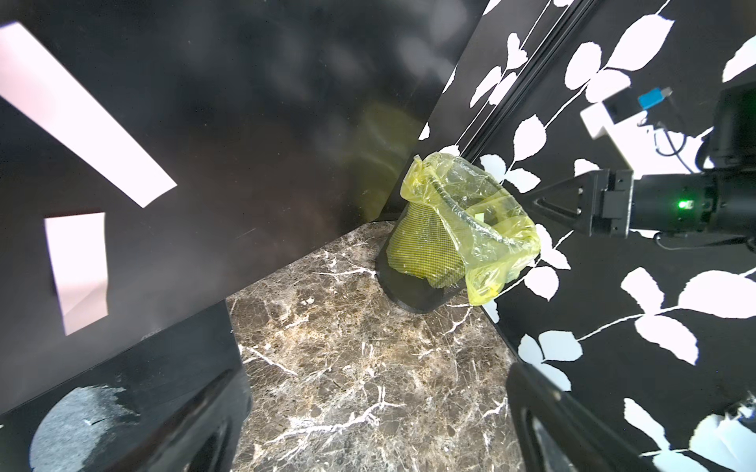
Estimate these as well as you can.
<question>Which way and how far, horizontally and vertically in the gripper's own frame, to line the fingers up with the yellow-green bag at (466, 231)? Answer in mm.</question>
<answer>The gripper should go 151 millimetres to the right and 106 millimetres down.</answer>
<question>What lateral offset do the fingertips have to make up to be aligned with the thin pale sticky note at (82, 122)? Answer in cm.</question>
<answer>Around 12 centimetres to the left.</answer>
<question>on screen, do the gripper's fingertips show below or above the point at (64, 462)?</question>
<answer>The gripper's fingertips appear above the point at (64, 462) in the photo.</answer>
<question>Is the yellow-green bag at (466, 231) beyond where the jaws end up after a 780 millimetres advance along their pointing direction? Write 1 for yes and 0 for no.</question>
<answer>0</answer>
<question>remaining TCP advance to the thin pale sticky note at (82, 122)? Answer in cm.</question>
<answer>Close to 5 centimetres.</answer>
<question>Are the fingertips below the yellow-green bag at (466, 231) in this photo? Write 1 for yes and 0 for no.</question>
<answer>1.</answer>
